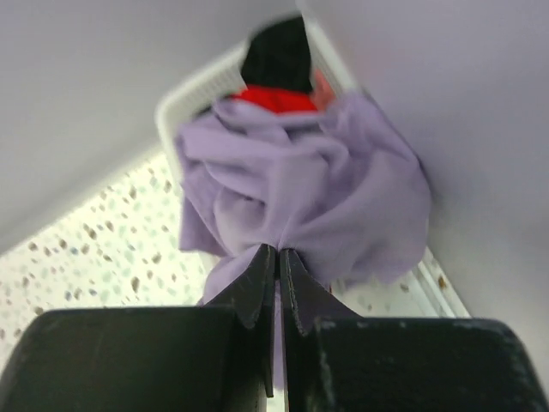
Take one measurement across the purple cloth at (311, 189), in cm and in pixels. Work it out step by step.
Actual span ≈ 27.1 cm
Opposite edges: (184, 204), (423, 177)
Span in pixels = √((423 − 184)² + (204 − 177)²) = 241 px
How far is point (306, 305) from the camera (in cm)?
8.2
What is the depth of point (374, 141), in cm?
35.6
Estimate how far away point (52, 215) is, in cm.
65.9
